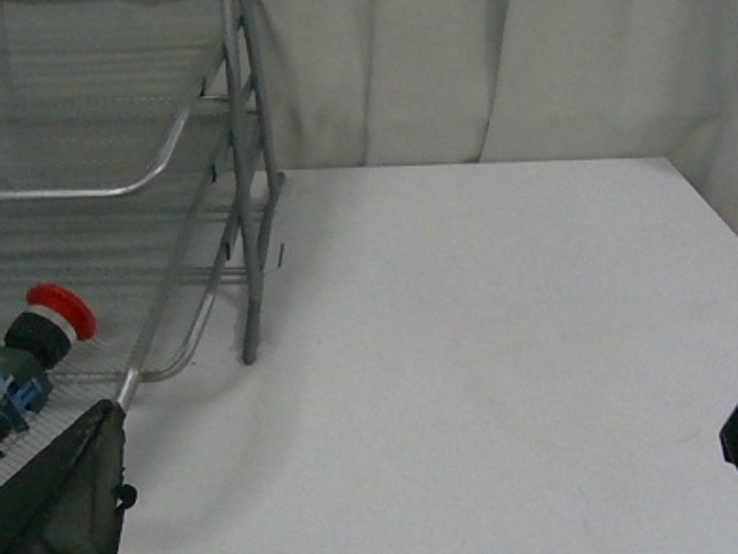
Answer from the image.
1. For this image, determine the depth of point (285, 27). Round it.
roughly 65 cm
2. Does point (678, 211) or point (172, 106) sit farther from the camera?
point (678, 211)
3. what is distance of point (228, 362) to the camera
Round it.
roughly 52 cm
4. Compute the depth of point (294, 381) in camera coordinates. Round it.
roughly 50 cm
